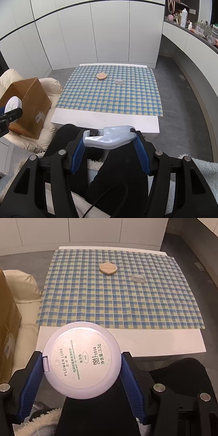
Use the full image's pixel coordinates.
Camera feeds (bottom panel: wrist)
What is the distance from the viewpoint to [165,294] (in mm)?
608

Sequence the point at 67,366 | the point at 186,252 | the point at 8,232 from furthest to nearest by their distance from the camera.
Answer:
the point at 186,252
the point at 8,232
the point at 67,366

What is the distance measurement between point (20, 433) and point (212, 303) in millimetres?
1574

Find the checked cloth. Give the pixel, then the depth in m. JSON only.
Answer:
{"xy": [117, 296], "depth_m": 0.575}

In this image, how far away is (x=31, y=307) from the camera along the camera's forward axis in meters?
0.57

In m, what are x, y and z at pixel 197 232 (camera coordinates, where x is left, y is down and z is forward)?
(-1.125, -1.086, 1.558)

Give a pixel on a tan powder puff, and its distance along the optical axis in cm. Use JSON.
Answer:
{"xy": [108, 268], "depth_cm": 62.5}

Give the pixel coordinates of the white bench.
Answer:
[122, 344]

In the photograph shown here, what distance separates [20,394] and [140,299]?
1.802 ft

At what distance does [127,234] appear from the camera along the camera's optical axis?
1360mm

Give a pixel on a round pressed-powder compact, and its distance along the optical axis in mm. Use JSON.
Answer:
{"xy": [84, 360], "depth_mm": 110}

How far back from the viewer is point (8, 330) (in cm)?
41.0

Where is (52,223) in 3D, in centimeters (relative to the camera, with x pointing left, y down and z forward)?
(45.5, -89.2, 116.7)

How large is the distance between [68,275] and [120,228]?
1012 mm

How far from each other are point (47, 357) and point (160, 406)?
8.1cm

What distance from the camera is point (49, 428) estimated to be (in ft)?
0.92

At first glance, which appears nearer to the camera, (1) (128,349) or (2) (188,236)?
(1) (128,349)

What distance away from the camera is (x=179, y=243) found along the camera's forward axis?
1.78 metres

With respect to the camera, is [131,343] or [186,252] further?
[186,252]

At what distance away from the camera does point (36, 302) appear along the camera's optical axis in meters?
0.59

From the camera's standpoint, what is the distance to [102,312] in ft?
1.74
